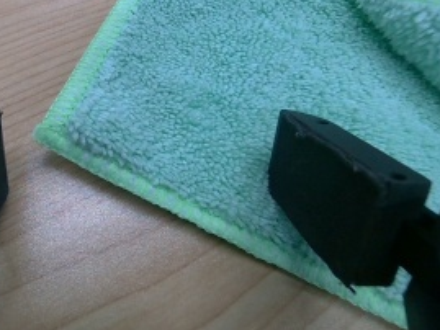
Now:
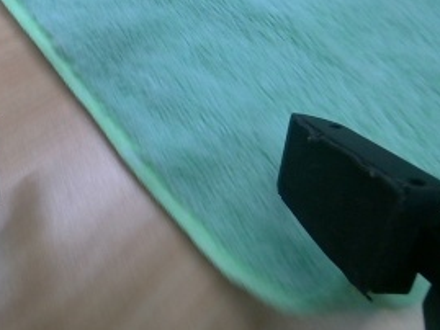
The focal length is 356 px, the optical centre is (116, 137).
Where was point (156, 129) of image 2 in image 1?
[339, 60]
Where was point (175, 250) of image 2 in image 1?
hidden
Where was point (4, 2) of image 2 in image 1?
out of view
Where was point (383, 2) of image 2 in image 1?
out of view
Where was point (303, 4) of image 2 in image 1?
out of view
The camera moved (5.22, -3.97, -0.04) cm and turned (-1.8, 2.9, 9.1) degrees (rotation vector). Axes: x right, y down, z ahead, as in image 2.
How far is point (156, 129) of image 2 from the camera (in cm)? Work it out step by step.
In image 1: (339, 60)
Lens distortion: small
Without the rotation = (339, 60) rotated by (1.8, -2.9, -9.1) degrees = (301, 18)
Disparity in x = 301 − 156 = 145 px
Pixels from centre = 301 − 116 = 185 px
Depth = (focal length × move right − pixels from centre × move ahead) / disparity = (356 × 5.22 − 185 × (-0.04)) / 145 = (1858.32 − (-7.4)) / 145 = 1865.72 / 145 = 12.9 cm
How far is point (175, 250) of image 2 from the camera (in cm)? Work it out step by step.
In image 1: hidden, so can't triangulate
Depth ≈ 11.0 cm
